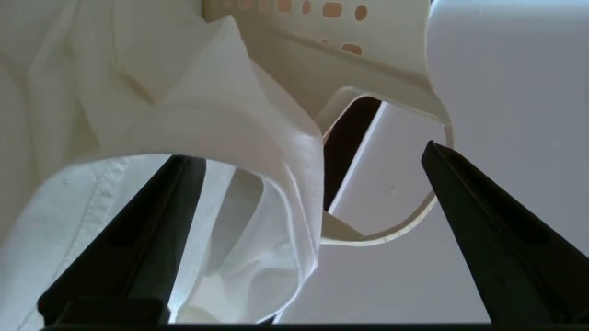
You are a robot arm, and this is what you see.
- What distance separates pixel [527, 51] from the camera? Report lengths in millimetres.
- 546 millimetres or so.
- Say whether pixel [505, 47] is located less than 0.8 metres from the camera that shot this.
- yes
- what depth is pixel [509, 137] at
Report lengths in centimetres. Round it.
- Its depth is about 54 centimetres.
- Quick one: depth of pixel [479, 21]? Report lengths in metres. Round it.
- Roughly 0.61 metres.
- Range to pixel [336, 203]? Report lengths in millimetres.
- Depth: 739 millimetres.
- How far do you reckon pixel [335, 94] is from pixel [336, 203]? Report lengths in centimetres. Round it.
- My estimate is 48 centimetres.
